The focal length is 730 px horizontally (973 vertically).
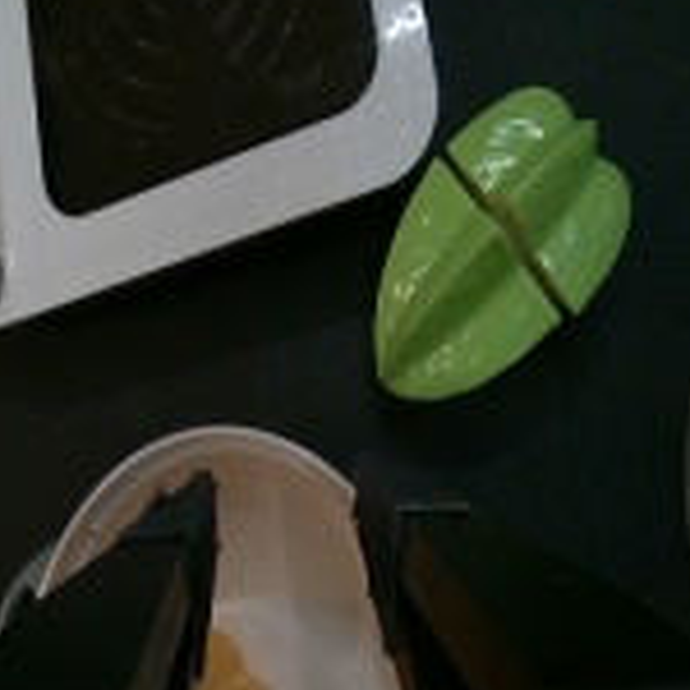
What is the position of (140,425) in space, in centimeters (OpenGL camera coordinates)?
(-7.3, -2.2, -25.1)

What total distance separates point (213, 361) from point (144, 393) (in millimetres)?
27

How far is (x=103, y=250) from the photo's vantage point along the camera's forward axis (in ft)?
0.796

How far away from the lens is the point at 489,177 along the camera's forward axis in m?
0.211

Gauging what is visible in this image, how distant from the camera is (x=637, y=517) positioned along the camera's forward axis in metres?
0.221

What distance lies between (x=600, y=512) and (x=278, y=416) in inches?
4.01

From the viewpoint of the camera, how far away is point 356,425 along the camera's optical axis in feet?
0.783

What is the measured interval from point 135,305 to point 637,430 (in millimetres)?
168

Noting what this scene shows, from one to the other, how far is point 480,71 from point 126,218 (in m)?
0.123

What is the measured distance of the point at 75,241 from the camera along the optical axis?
0.799 ft

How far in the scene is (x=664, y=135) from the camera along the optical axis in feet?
0.777

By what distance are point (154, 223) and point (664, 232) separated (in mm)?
160

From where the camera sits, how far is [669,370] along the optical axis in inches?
8.90

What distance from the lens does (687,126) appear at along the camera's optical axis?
9.28 inches

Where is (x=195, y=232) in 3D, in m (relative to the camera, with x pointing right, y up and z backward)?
(-0.050, 0.028, -0.238)

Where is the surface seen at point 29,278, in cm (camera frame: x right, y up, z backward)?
(-11.1, 1.8, -24.5)

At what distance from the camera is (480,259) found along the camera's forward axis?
0.683 ft
